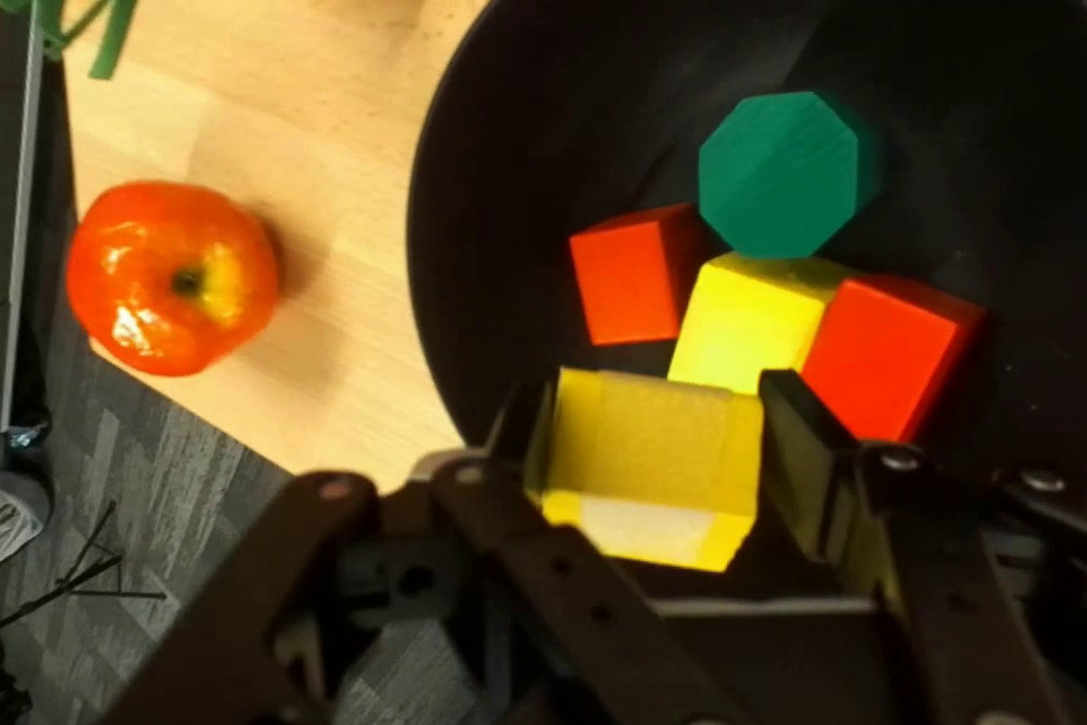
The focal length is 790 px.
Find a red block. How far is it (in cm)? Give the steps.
Location: (896, 331)
Endpoints: (824, 317), (941, 386)
Size in the image = √((941 - 824)² + (386 - 317)²) = 136 px
Physical size ≈ 3.1 cm
Depth = focal length · physical size / size in the image = 790 · 3.1 / 136 = 18.0 cm
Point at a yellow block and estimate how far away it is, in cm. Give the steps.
Location: (760, 299)
Endpoints: (689, 303), (814, 339)
Size in the image = √((814 - 689)² + (339 - 303)²) = 130 px
Physical size ≈ 3.2 cm
Depth = focal length · physical size / size in the image = 790 · 3.2 / 130 = 19.4 cm
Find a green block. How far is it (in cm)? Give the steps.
Location: (790, 155)
Endpoints: (729, 116), (840, 227)
Size in the image = √((840 - 729)² + (227 - 116)²) = 157 px
Physical size ≈ 3.6 cm
Depth = focal length · physical size / size in the image = 790 · 3.6 / 157 = 18.1 cm
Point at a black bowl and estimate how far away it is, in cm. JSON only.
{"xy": [1030, 214], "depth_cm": 17.9}
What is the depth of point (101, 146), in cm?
37.8
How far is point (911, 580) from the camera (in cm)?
8.9
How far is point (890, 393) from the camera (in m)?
0.19
